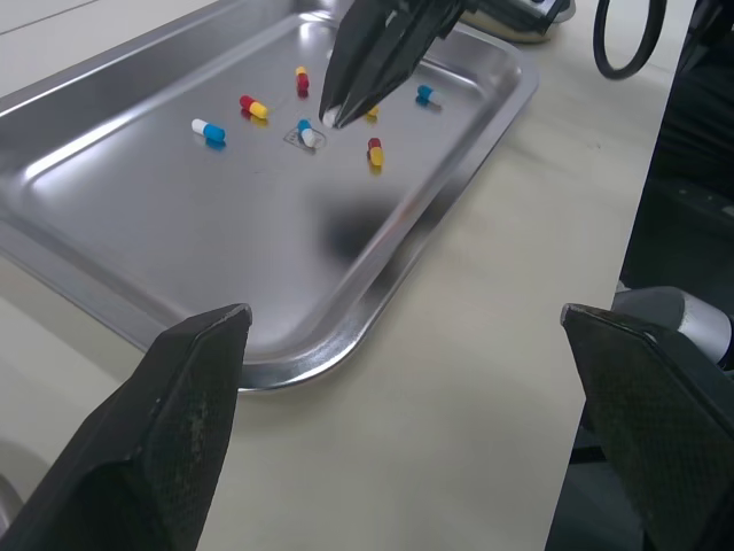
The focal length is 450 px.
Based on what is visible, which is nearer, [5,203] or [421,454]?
[421,454]

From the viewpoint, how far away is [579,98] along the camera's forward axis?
332 millimetres

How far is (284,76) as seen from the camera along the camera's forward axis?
0.982ft

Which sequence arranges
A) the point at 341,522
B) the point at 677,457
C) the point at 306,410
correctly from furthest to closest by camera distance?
the point at 306,410 > the point at 341,522 > the point at 677,457

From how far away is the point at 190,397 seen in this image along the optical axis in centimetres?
6.9

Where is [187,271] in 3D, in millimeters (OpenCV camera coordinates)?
(-80, -3, 198)

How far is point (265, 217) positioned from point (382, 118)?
0.110m

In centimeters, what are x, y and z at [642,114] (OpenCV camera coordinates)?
(20.4, -12.2, 33.2)

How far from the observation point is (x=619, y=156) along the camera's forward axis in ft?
0.970

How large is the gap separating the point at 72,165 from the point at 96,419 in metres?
0.216

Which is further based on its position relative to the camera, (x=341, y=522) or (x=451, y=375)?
(x=451, y=375)

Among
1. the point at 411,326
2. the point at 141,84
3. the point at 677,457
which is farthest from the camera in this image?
the point at 141,84

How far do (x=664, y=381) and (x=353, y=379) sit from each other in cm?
12.5

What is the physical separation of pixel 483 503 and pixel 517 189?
17.2cm

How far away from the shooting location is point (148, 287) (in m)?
0.190

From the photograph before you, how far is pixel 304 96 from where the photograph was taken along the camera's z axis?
0.944 ft

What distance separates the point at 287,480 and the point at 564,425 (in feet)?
0.364

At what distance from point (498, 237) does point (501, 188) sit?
39 mm

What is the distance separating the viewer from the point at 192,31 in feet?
0.908

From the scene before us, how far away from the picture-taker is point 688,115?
0.932 metres

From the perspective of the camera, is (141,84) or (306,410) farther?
(141,84)

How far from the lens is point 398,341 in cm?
19.3

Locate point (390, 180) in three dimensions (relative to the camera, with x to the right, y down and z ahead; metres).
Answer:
(0.012, -0.053, 0.250)
